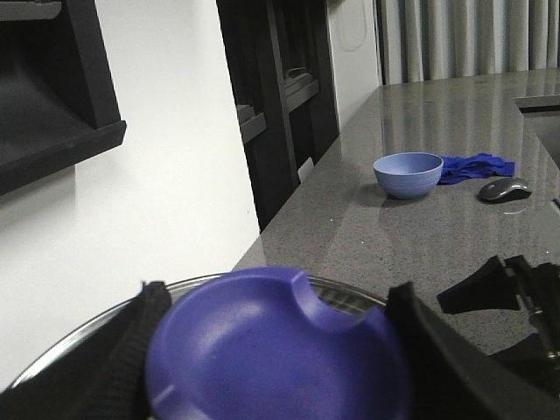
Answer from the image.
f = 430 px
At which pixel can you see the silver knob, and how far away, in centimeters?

I can't find the silver knob in this picture.

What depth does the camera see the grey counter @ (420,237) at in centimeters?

76.8 cm

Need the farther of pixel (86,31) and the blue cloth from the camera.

the blue cloth

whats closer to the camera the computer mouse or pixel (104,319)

pixel (104,319)

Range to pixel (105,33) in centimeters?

47.0 cm

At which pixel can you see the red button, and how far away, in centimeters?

I don't see any red button in this image.

